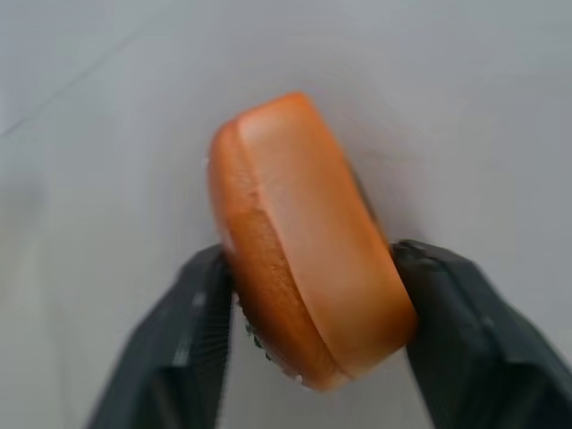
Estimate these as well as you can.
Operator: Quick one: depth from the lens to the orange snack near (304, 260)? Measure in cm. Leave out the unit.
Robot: 7.2
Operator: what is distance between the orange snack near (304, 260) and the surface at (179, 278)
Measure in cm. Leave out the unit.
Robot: 2.7
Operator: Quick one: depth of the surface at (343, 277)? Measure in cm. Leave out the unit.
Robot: 7.2
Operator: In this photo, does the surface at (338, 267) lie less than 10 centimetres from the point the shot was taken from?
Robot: yes
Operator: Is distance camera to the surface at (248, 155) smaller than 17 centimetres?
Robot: yes
